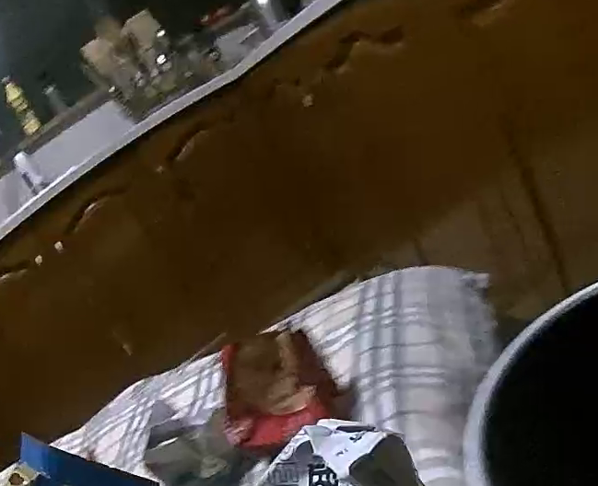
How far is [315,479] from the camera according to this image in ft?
0.424

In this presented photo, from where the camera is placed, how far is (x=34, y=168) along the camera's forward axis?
1660 millimetres

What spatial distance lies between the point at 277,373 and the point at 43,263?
1192 mm

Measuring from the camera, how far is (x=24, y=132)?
5.712 feet

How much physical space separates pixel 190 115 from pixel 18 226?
0.497m

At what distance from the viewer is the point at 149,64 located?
5.532 feet

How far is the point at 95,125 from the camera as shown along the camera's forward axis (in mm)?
1709

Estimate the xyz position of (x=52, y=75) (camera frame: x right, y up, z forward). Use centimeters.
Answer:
(-84.1, 60.7, 175.6)

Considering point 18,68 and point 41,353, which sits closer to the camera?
point 41,353

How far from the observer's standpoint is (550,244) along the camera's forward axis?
30.90 inches

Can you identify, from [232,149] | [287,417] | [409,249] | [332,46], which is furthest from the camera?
[232,149]

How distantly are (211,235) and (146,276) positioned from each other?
19.4 cm

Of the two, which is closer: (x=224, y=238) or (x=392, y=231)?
(x=392, y=231)

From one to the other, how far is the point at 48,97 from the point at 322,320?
1.722 metres

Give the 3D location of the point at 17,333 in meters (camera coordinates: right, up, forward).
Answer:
(-0.702, -0.179, 1.276)

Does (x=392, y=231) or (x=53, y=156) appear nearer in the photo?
(x=392, y=231)

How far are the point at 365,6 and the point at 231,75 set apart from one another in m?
0.649

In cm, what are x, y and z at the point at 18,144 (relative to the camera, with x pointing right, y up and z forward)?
(-93.8, 37.9, 173.7)

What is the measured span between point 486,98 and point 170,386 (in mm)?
553

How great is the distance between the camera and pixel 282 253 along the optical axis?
5.013 ft

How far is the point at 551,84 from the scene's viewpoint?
618mm

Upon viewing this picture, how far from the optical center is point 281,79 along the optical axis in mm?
1248

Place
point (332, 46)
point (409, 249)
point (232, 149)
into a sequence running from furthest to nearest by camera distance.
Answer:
point (232, 149) > point (409, 249) > point (332, 46)
